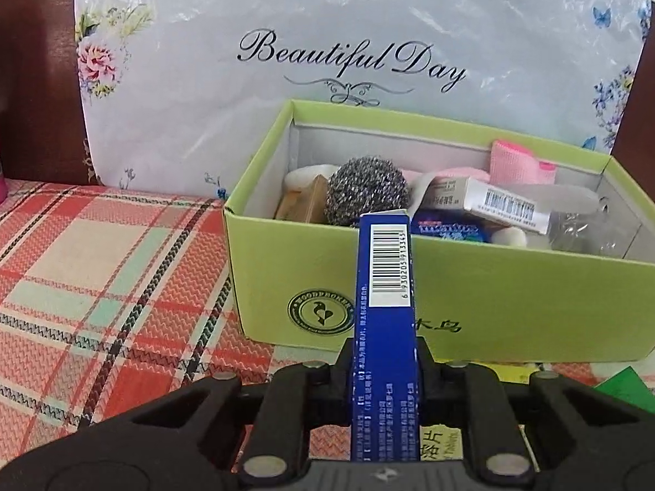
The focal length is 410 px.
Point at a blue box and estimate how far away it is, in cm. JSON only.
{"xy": [383, 365], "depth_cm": 10.7}
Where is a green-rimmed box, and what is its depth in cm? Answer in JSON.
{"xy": [488, 302], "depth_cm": 20.5}
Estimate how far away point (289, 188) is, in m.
0.295
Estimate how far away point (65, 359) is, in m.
0.179
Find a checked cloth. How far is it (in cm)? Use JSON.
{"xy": [91, 300], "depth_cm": 21.8}
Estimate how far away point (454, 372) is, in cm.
10.6
